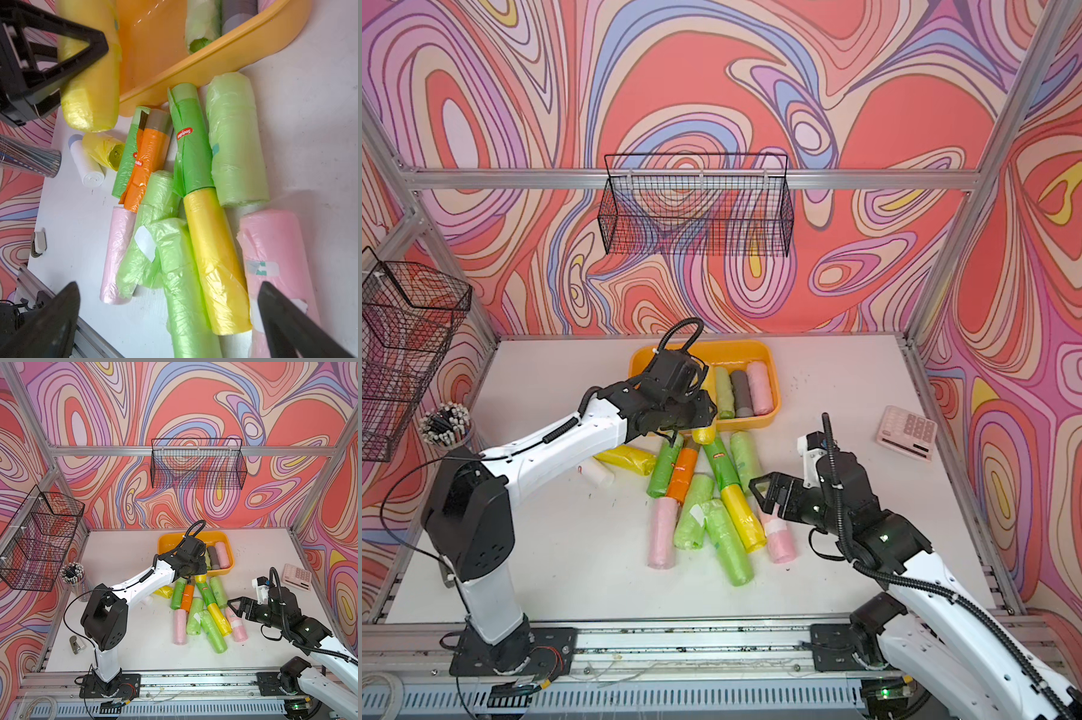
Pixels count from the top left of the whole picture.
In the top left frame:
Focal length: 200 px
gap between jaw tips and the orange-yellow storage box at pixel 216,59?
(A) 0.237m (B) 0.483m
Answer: (A)
